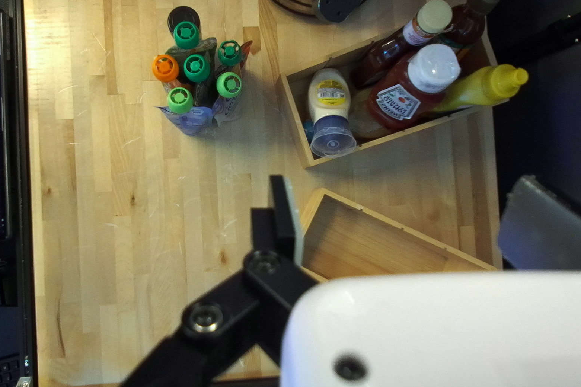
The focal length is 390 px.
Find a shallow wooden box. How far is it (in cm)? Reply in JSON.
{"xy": [361, 244], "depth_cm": 63.4}
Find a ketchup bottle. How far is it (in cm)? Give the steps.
Location: (405, 95)
Opposite edges: (394, 65), (435, 106)
Size in pixels = √((435 − 394)² + (106 − 65)²) = 58 px
Physical size ≈ 7.1 cm
Depth = focal length × physical size / size in pixels = 390 × 7.1 / 58 = 47.7 cm
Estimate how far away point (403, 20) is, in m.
0.653
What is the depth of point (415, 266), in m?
0.637
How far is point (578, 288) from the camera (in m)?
0.077
